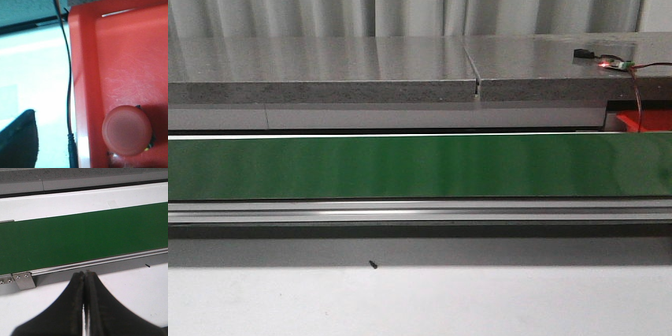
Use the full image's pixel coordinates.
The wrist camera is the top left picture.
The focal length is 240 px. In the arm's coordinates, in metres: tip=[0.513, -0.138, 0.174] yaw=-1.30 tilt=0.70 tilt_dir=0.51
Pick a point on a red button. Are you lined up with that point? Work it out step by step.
Red button: pixel (126, 129)
Spot straight below the gripper: (126, 129)
Gap right in the image ≈ 0.000 m
Gap up in the image ≈ 0.000 m
Image right, in the arm's axes = (cos(yaw), sin(yaw)) = (cos(-1.30), sin(-1.30)) = (0.267, -0.964)
Image up, in the arm's axes = (-sin(yaw), cos(yaw)) = (0.964, 0.267)
Move = gap right × image right + gap up × image up = 0.000 × (0.267, -0.964) + 0.000 × (0.964, 0.267) = (0.000, 0.000) m
Target = tip + move = (0.513, -0.138) + (0.000, 0.000) = (0.513, -0.138) m
Length of the move = √(0.000² + 0.000²) = 0.000 m
Lined up (within 0.02 m)? 0.000 < 0.02, so yes
